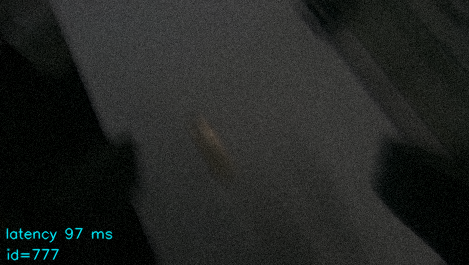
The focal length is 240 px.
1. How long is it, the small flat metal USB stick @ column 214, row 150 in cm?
4.0 cm
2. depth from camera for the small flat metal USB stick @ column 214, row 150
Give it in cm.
14.3 cm
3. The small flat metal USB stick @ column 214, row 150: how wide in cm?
1.3 cm
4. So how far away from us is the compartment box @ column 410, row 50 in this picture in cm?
11.2 cm
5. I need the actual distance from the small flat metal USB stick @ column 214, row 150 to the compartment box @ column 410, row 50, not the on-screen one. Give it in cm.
11.2 cm
